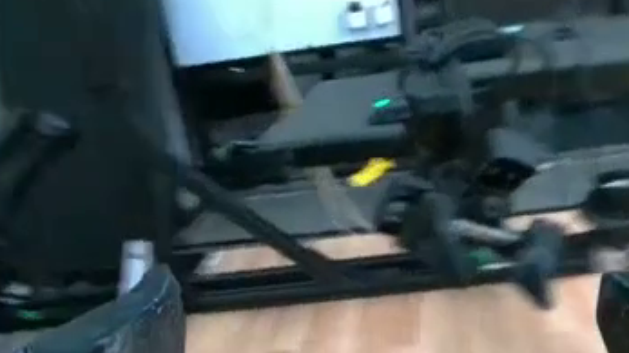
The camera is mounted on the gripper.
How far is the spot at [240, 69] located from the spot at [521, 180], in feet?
As the crow flies, the spot at [240, 69] to the spot at [521, 180] is 8.8ft.
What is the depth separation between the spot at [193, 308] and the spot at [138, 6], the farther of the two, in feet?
The range offset of the spot at [138, 6] beyond the spot at [193, 308] is 6.4ft.
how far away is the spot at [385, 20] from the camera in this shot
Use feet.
From the lens, the spot at [385, 20] is about 8.9ft away.
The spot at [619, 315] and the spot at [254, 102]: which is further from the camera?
As for the spot at [619, 315] and the spot at [254, 102], the farther away is the spot at [254, 102].
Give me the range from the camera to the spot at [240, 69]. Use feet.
The distance between the camera and the spot at [240, 69] comes out to 10.1ft.
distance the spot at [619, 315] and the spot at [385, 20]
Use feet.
Going straight from the spot at [619, 315] to the spot at [385, 20] covers 9.0ft.
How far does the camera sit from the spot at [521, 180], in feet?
The distance between the camera and the spot at [521, 180] comes out to 1.7ft.
